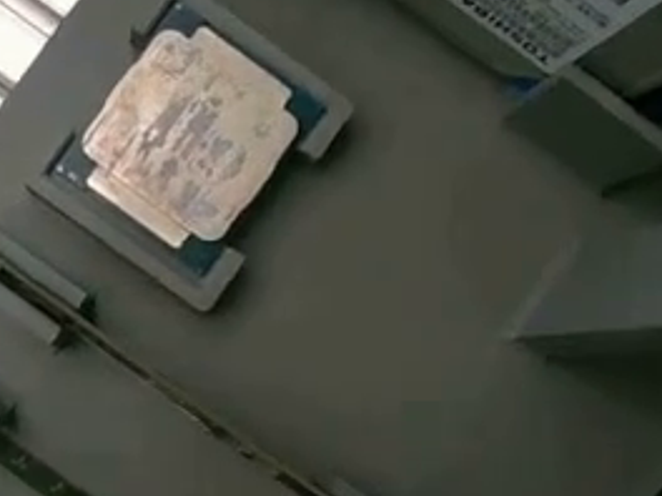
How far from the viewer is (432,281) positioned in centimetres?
26.5

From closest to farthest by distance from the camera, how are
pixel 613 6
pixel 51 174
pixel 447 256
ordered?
pixel 613 6
pixel 51 174
pixel 447 256

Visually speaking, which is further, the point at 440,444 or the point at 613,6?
the point at 440,444

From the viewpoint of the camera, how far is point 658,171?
28.0cm

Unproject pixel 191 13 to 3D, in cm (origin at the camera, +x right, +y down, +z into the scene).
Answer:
(-3.5, -5.8, 25.1)

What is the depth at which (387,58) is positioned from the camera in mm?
269

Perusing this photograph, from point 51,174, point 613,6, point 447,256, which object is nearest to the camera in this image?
point 613,6

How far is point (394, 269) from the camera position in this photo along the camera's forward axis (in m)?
0.26

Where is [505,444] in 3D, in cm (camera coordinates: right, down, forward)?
(4.5, 5.2, 26.4)

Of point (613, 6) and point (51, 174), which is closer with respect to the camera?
point (613, 6)

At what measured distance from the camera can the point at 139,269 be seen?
247 mm

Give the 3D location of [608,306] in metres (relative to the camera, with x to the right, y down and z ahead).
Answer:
(0.059, 0.014, 0.228)

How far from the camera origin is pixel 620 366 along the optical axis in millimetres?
272

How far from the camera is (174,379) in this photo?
0.25m

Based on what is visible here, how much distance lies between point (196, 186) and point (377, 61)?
60 millimetres

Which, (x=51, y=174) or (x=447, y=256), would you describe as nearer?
(x=51, y=174)

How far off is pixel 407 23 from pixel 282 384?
99 millimetres

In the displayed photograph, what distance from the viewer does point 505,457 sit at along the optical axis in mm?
264

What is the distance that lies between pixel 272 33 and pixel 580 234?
0.314 ft

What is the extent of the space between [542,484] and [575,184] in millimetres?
79

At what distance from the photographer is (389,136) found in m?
0.27

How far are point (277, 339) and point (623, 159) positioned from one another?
0.09 meters

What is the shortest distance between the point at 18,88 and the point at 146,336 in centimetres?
7.3
